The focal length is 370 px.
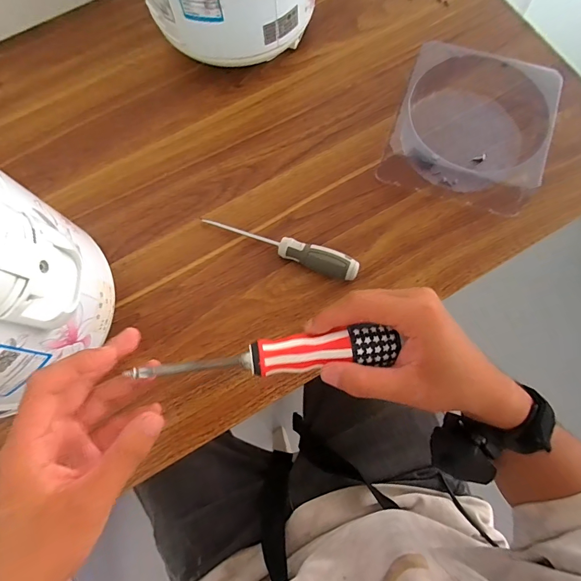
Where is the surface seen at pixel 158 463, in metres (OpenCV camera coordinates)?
(-0.129, 0.169, 0.362)

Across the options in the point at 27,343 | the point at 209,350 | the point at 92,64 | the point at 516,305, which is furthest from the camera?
the point at 516,305

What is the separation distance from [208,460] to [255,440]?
21.25 inches

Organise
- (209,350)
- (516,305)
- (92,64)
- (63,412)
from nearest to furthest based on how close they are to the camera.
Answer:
1. (63,412)
2. (209,350)
3. (92,64)
4. (516,305)

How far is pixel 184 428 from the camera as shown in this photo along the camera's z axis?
0.370 metres

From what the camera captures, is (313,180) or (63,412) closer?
(63,412)

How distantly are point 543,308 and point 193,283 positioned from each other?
1488mm

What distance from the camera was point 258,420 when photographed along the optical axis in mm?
1067

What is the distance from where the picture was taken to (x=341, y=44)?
0.499m

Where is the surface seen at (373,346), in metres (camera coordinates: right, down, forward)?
(0.055, 0.037, 0.245)

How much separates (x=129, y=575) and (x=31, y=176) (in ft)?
3.397

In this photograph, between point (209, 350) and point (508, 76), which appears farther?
point (508, 76)

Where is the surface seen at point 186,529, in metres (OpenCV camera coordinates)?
(-0.136, 0.312, 0.485)

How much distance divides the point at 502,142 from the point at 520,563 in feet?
1.427

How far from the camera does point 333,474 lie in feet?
1.613

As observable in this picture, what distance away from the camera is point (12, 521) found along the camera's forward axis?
0.190 meters

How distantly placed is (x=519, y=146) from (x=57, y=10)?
0.634 metres

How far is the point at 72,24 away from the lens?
514mm

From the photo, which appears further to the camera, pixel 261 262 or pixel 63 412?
pixel 261 262

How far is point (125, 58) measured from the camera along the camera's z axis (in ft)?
1.629

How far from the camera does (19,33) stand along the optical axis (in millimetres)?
514

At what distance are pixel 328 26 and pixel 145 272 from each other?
0.412 m

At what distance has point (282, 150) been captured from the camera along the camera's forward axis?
0.453m
